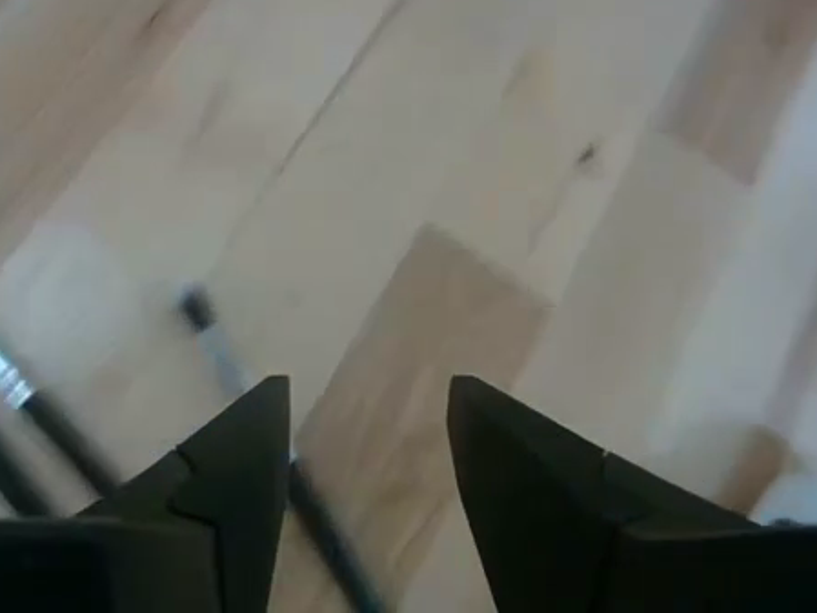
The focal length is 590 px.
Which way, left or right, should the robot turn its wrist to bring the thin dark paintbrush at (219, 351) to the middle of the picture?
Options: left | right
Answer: left
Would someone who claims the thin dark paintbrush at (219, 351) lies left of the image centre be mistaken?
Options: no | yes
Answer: no
